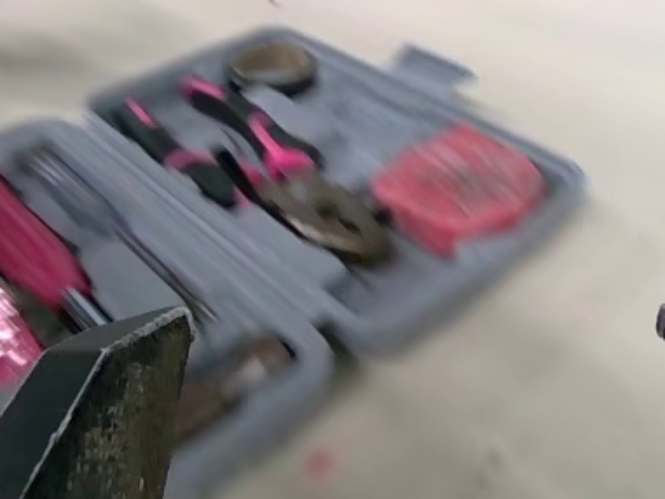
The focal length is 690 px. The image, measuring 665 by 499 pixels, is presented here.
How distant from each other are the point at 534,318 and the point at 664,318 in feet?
0.438

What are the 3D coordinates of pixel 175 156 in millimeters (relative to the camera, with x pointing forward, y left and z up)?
(288, 65, 38)

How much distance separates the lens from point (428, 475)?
186 mm

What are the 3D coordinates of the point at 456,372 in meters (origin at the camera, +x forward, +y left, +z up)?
(0.213, -0.039, -0.039)

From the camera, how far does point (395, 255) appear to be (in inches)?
9.48

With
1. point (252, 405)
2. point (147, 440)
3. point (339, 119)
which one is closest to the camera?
point (147, 440)

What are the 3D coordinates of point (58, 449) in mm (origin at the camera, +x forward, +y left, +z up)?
(62, 25, -18)

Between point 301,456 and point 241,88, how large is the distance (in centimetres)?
20.1

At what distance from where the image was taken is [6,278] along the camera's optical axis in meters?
0.235

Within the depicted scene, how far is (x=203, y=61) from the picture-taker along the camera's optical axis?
1.136ft

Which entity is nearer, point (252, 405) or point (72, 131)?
point (252, 405)

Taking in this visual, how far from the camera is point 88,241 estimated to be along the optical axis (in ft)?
0.831

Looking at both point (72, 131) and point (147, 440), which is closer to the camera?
point (147, 440)

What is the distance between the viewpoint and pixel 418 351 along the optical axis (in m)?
0.220

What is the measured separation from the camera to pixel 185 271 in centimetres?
23.5

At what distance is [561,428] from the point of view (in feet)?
0.642

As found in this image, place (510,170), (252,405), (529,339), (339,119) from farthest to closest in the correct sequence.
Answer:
1. (339,119)
2. (510,170)
3. (529,339)
4. (252,405)

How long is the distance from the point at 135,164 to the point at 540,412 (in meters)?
0.182

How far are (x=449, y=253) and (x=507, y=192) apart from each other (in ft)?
0.117

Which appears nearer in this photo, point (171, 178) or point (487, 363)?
point (487, 363)

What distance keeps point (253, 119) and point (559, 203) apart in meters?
0.135

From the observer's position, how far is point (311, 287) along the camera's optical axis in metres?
0.222

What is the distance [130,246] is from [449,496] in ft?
0.467
